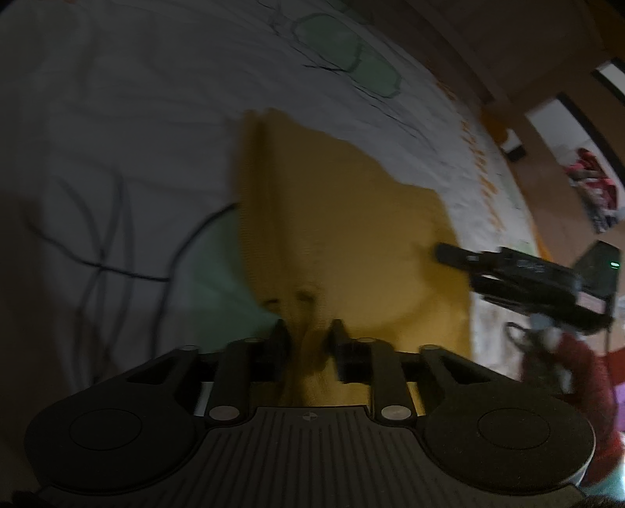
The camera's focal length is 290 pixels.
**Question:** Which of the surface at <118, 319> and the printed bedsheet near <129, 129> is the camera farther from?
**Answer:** the printed bedsheet near <129, 129>

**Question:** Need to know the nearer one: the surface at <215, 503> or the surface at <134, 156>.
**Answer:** the surface at <215, 503>

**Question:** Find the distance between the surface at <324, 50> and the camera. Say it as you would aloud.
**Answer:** forty centimetres

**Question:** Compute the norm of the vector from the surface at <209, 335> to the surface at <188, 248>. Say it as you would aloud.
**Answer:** five centimetres

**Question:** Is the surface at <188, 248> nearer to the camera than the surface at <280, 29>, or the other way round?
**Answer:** the surface at <188, 248>

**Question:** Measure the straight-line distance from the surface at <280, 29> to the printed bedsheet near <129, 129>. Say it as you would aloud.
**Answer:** thirty-six centimetres

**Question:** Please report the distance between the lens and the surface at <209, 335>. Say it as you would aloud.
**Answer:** thirteen centimetres

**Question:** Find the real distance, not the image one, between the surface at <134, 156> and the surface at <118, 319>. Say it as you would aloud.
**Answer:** nine centimetres

